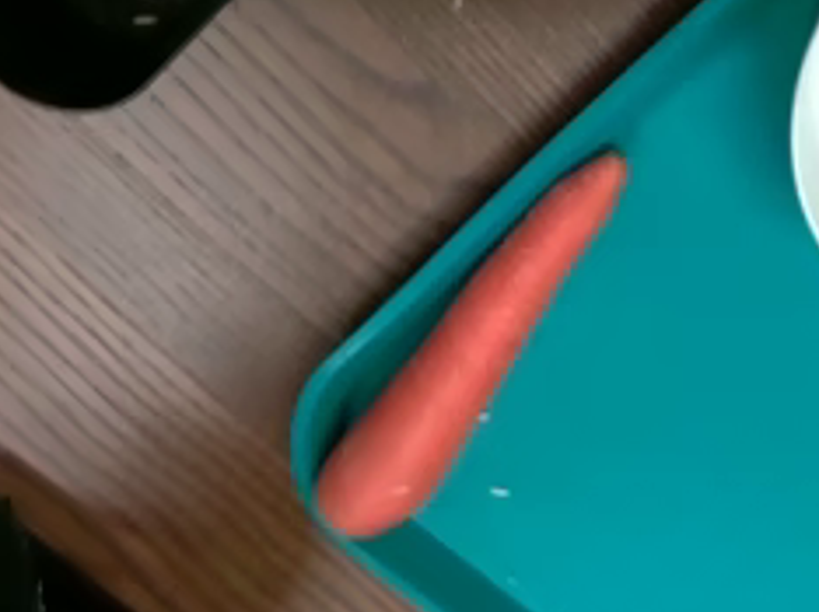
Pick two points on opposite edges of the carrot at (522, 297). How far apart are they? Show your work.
Real size ≈ 13.2 cm
Endpoints: (336, 531), (624, 169)
Apparent size = √((624 − 336)² + (531 − 169)²) = 463 px
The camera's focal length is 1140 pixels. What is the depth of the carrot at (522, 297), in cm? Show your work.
Distance = focal length × real size ÷ apparent size = 1140 × 13.2 ÷ 463 = 32.5 cm
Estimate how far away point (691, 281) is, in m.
0.329
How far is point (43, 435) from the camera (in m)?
0.352
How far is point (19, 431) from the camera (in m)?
0.351
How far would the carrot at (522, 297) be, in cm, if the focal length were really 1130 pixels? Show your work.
Distance = focal length × real size ÷ apparent size = 1130 × 13.2 ÷ 463 = 32.2 cm
